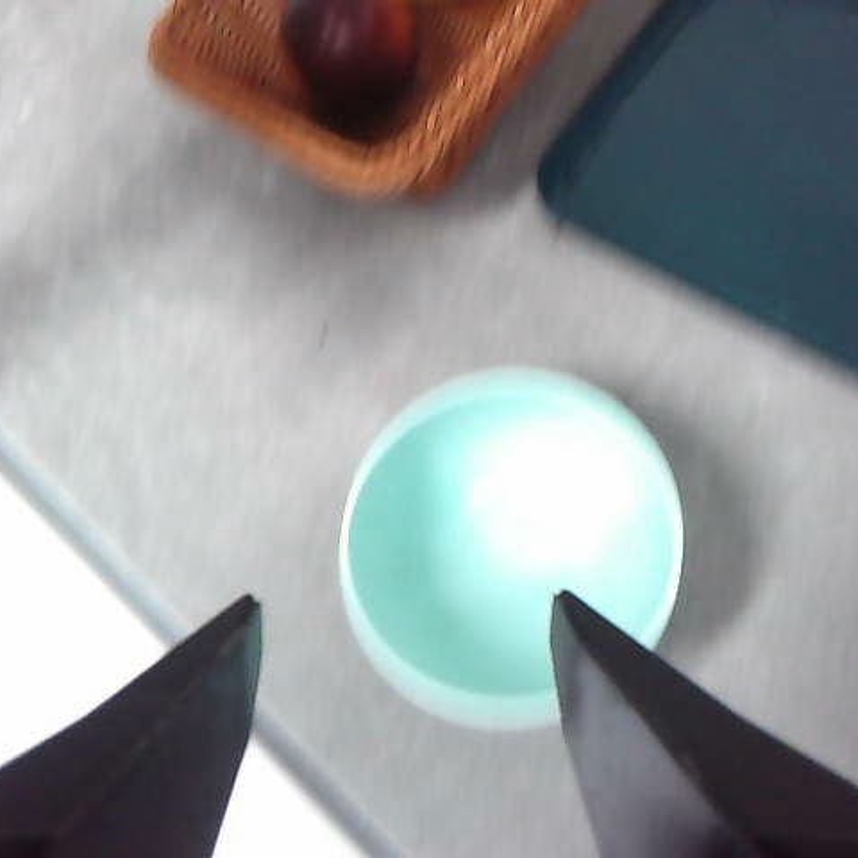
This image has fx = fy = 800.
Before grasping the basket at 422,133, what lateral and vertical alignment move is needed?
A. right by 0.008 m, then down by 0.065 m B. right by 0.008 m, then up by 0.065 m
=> B. right by 0.008 m, then up by 0.065 m
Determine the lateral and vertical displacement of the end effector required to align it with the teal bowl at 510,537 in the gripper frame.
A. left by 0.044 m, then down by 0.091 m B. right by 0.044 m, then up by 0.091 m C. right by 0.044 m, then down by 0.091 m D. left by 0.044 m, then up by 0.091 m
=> C. right by 0.044 m, then down by 0.091 m
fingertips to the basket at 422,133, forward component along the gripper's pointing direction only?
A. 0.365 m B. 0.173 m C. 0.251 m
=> C. 0.251 m
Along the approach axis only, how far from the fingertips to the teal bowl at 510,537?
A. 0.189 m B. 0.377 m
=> A. 0.189 m
